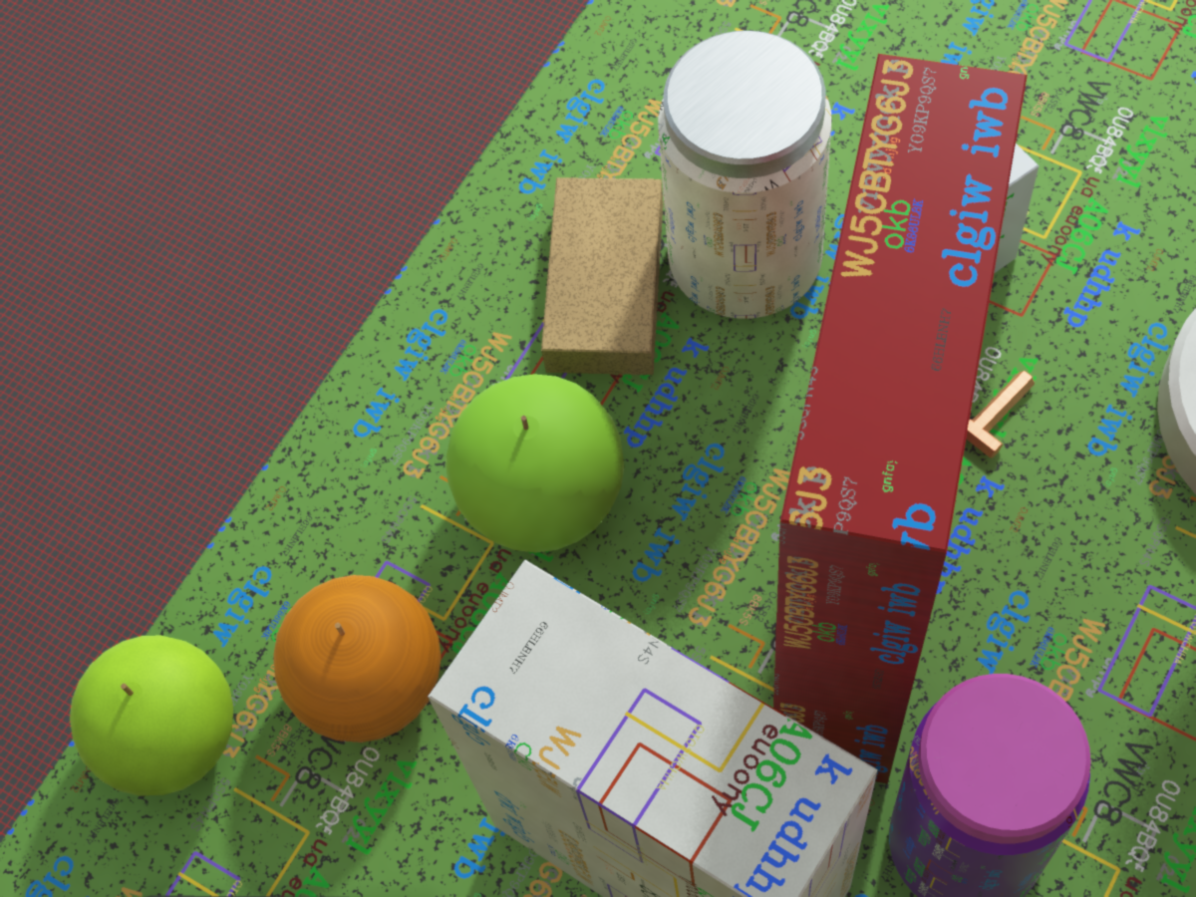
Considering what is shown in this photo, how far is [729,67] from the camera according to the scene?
84.2 cm

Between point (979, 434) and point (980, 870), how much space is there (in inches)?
9.76

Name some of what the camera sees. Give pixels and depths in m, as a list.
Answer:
- box (603, 276): 0.936 m
- hex key (997, 414): 0.907 m

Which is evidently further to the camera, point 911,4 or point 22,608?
point 22,608

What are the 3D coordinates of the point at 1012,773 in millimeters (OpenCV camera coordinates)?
(154, 121, 693)

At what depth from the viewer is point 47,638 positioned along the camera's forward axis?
1.893 metres

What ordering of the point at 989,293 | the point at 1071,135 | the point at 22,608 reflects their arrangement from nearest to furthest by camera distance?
1. the point at 989,293
2. the point at 1071,135
3. the point at 22,608

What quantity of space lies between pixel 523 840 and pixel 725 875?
0.212 metres

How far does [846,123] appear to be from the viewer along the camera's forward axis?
994mm

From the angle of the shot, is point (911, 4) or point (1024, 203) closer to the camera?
point (1024, 203)

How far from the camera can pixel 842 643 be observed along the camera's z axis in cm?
68.6

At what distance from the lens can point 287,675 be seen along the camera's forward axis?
32.46 inches

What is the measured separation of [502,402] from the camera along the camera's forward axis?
0.855 m

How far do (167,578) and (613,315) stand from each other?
1101 mm

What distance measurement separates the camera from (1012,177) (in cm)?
87.3

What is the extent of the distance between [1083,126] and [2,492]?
4.405 feet

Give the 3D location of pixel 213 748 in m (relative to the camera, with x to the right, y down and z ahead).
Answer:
(-0.172, 0.134, 0.833)

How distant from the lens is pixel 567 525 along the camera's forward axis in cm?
85.4
